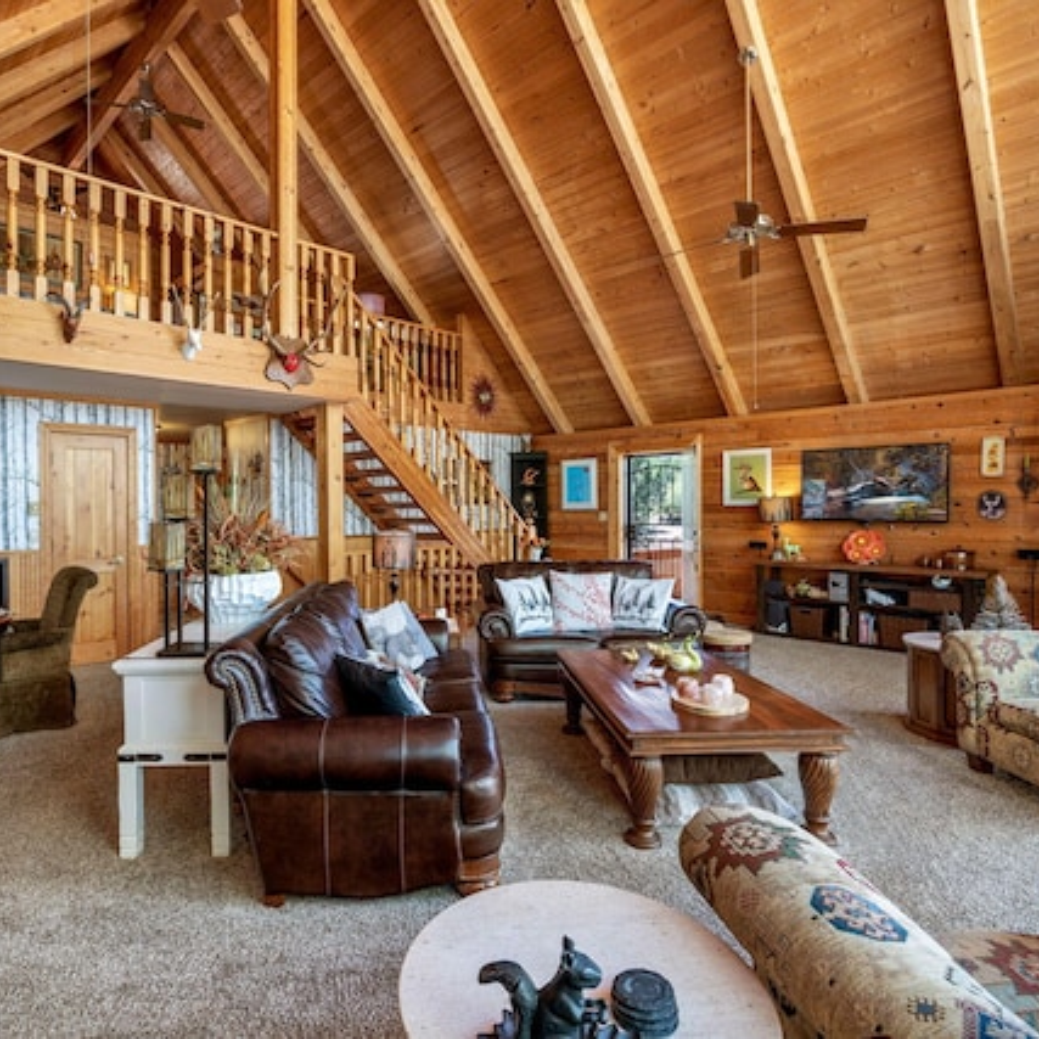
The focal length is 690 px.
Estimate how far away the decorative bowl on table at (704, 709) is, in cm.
293.1
